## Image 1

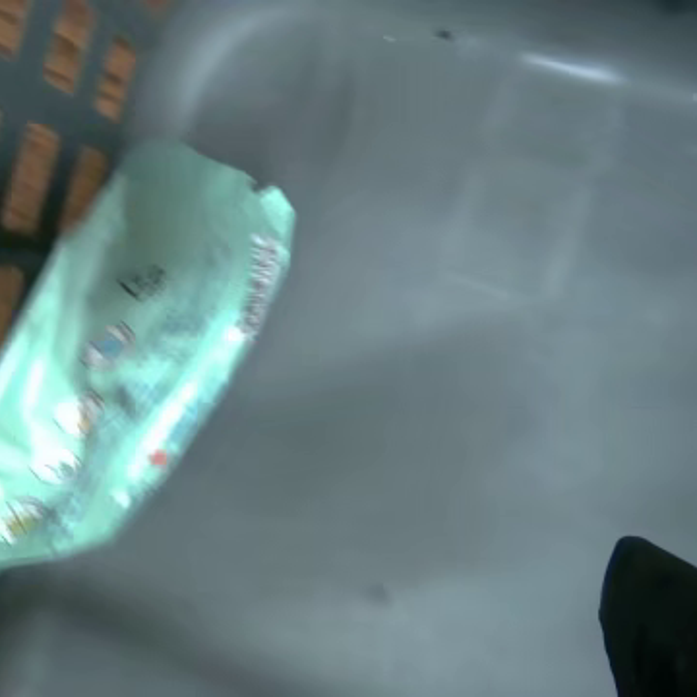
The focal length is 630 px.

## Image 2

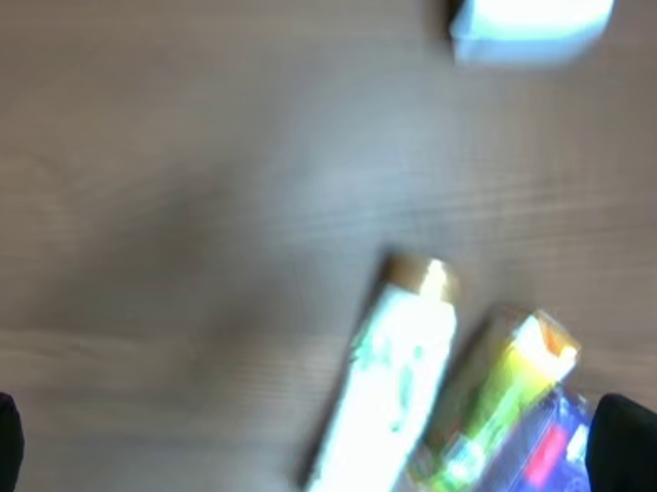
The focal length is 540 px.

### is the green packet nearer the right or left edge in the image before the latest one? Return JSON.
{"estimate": "left"}

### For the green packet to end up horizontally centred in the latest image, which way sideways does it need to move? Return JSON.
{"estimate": "left"}

